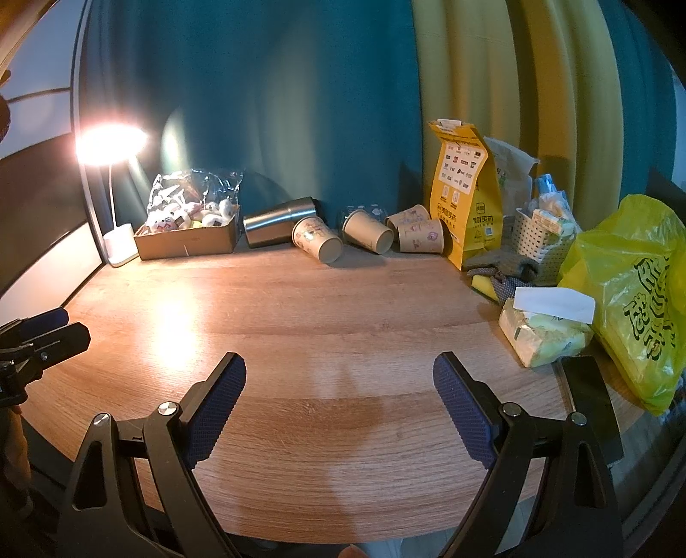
<question>Pixel (450, 338): more than 0.1 metres from the lens or not? (Y/N)</question>
<answer>Y</answer>
<question>Say the depth of pixel (471, 474).</question>
<answer>Roughly 0.170 metres</answer>
<question>Is the distance from the camera to pixel (166, 458) smaller than the distance from the camera to pixel (447, 319)? (Y/N)</question>
<answer>Y</answer>
<question>Check whether the distance from the camera to pixel (180, 363) is below 0.16 metres. (Y/N)</question>
<answer>N</answer>
<question>how far away is pixel (264, 106) from the camera in this shot</question>
<answer>Roughly 0.463 metres</answer>
<question>How far does the camera sit from pixel (209, 393)?</question>
<answer>Roughly 0.078 metres</answer>
